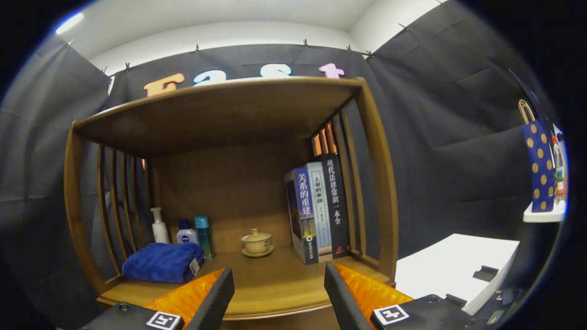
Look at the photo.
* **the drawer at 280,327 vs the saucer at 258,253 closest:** the drawer
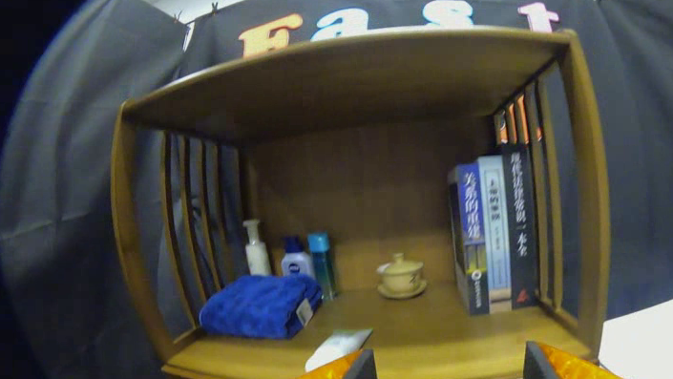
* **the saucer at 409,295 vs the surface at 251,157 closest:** the saucer at 409,295
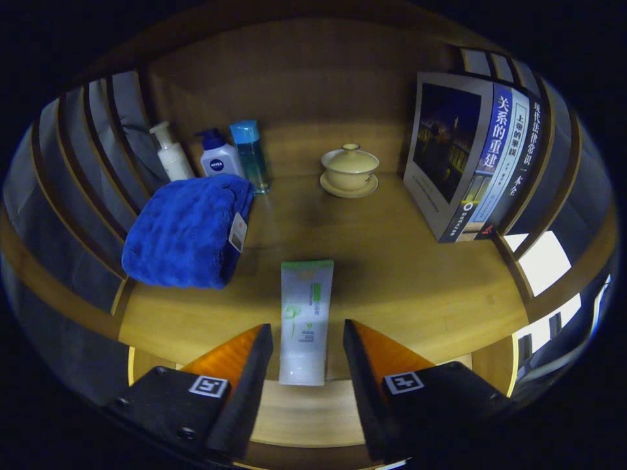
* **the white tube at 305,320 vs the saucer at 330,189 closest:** the white tube
